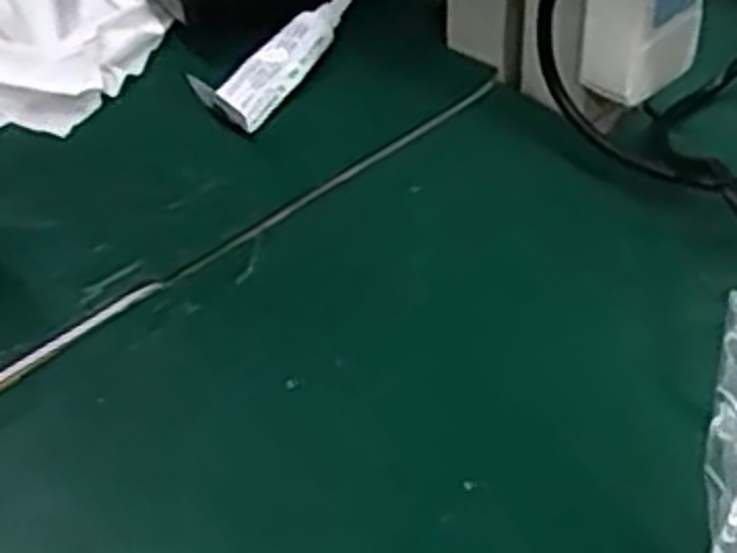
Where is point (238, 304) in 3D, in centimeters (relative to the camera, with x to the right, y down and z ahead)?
(-5.7, 1.2, 51.2)

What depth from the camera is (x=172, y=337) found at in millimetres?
498

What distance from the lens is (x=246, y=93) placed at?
0.62 meters

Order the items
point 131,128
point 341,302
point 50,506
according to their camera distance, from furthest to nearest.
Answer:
point 131,128 > point 341,302 > point 50,506

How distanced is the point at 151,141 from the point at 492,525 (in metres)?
0.28

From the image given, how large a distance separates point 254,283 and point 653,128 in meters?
0.21

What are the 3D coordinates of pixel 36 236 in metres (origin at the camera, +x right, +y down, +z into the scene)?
(-0.158, -0.019, 0.554)

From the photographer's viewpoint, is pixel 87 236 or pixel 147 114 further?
pixel 147 114

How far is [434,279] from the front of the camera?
51.7 cm

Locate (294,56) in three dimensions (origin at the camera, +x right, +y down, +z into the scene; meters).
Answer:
(-0.040, -0.117, 0.631)

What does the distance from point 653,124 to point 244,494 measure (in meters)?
0.29

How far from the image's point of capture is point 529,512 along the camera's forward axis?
0.44m

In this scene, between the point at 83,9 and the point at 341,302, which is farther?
the point at 83,9

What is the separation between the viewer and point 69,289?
52.1 cm

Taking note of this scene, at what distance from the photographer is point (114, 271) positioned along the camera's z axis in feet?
1.73

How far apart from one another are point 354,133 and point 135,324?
0.531ft

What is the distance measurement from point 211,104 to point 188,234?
92 millimetres

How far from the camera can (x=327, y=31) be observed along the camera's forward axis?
64.7 centimetres

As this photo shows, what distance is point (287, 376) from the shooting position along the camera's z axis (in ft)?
1.58

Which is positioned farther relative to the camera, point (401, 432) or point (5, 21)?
point (5, 21)

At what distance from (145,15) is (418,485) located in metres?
0.36

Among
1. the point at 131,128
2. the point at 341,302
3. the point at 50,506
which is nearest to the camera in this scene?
the point at 50,506

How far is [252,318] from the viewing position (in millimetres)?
507
